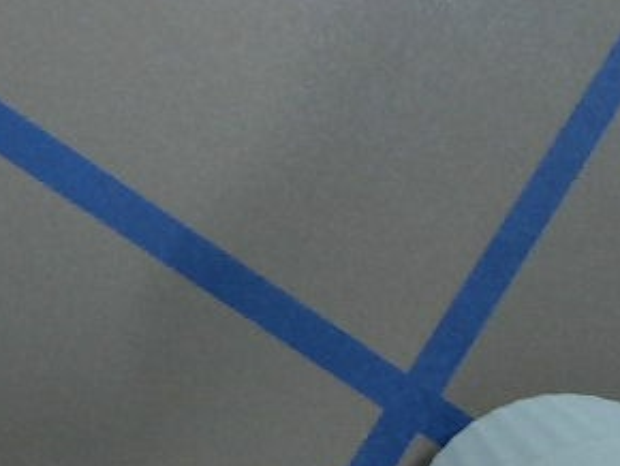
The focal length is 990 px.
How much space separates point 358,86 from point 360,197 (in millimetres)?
27

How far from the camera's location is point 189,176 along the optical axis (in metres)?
0.23

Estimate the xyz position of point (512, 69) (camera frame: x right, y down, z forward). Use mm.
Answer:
(50, -41, 243)

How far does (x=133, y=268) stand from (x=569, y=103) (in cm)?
11.4

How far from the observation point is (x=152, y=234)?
0.23m

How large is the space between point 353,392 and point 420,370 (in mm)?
17

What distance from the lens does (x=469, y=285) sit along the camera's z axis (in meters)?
0.24

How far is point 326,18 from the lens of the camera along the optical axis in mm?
236

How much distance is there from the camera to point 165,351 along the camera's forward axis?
0.23 meters

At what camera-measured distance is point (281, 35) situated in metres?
0.23

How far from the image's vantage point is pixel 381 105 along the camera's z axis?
23.8cm

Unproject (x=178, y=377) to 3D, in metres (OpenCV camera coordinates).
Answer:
(-0.030, 0.033, 0.231)

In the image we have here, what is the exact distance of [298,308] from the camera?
0.23 metres

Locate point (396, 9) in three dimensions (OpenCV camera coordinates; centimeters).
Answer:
(2.1, -5.5, 23.9)

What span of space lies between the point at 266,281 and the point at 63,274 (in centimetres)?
4.6

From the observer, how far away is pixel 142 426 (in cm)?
23.0

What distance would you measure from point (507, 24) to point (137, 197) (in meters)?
0.10

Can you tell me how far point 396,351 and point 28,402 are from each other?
0.09 meters
